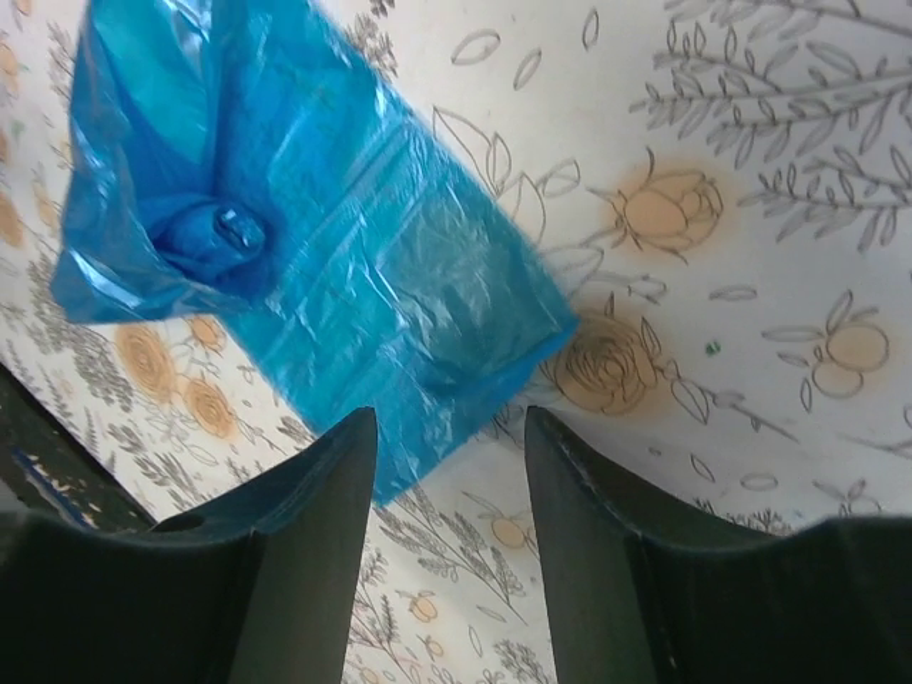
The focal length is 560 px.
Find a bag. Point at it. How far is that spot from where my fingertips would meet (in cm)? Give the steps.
Where the fingertips would meet: at (451, 420), depth ≈ 14.9 cm
Bag: at (261, 188), depth ≈ 17.1 cm
Forward = object depth - fingertip depth = 17.1 - 14.9 = 2.2 cm
Right of the fingertips ≈ -5.9 cm
Down from the fingertips ≈ -6.8 cm
Straight-line distance = √(forward² + right² + down²) = √(2.2² + (-5.9)² + (-6.8)²) = 9.3 cm
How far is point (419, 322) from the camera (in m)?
0.160
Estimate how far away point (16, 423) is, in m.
0.377
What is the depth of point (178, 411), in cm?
24.9
